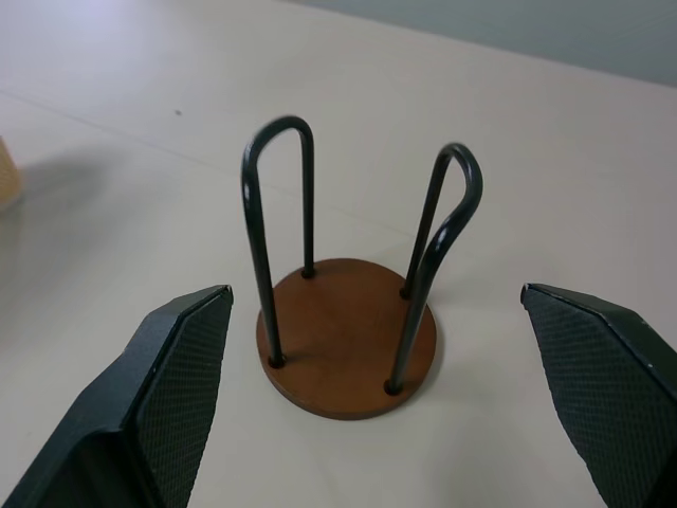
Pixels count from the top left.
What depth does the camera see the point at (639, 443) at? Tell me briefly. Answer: Roughly 65 millimetres.
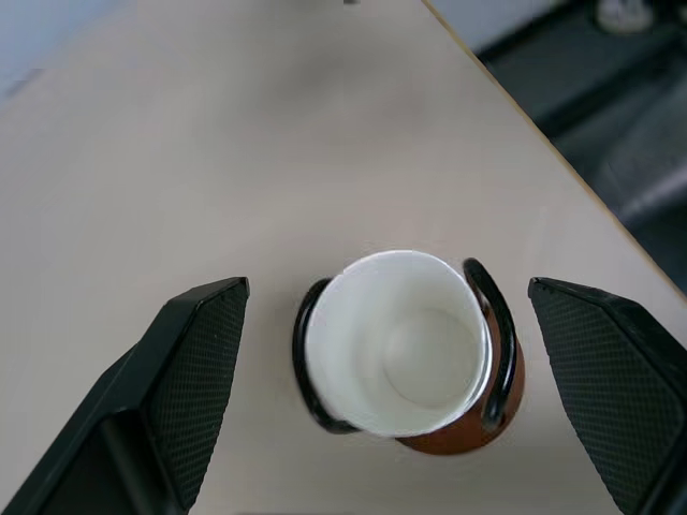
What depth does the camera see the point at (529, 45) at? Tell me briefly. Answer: Roughly 905 millimetres.
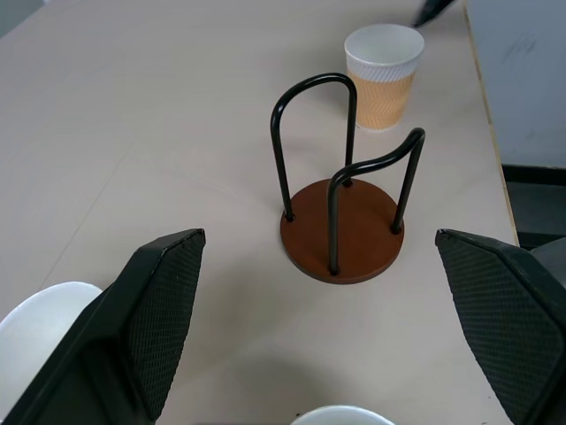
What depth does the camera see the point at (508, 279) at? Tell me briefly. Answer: Roughly 71 millimetres.
